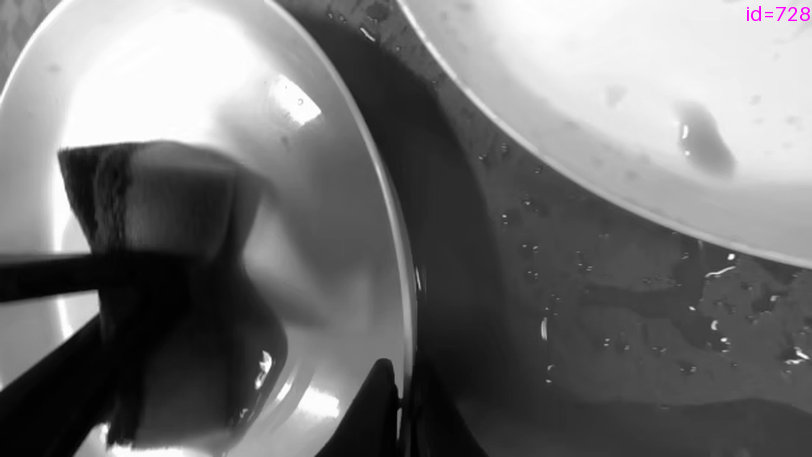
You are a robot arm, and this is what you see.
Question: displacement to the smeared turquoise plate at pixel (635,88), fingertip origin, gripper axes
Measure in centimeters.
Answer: Right 5 centimeters, up 6 centimeters, forward 1 centimeter

